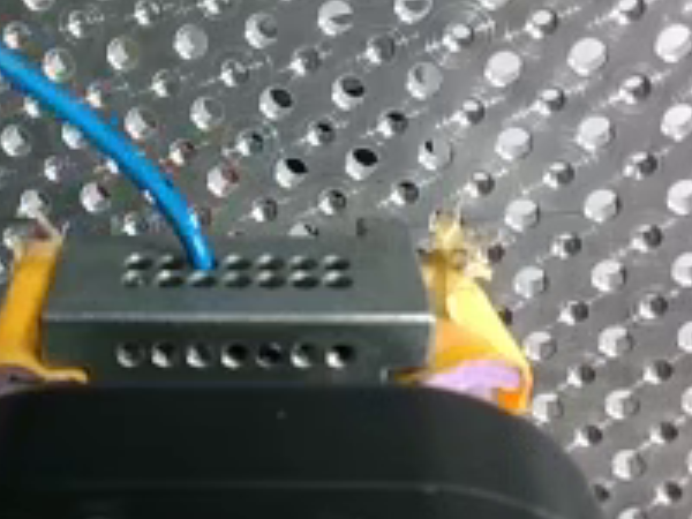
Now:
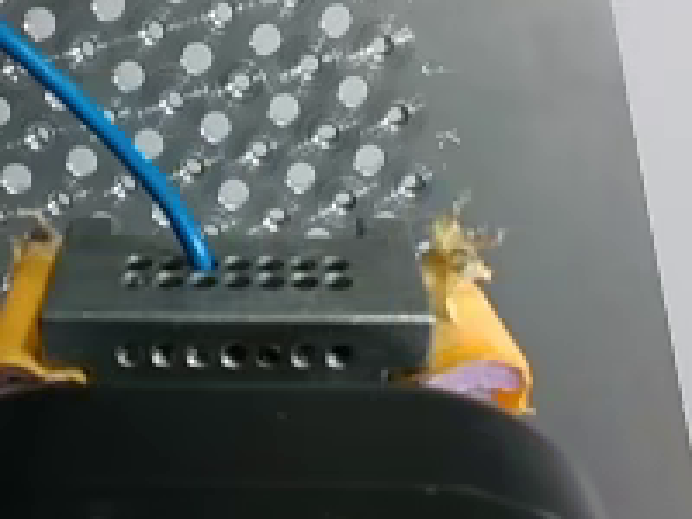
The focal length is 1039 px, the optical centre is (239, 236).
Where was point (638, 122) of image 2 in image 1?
out of view
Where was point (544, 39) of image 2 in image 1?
out of view
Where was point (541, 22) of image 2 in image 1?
out of view
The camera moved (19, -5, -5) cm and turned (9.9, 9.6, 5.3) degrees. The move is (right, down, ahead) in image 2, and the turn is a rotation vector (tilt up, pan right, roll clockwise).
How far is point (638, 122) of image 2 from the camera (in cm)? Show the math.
In image 1: out of view, so can't triangulate
Estimated depth: about 32.5 cm
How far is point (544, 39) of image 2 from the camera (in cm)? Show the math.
In image 1: out of view, so can't triangulate
Estimated depth: about 31.3 cm
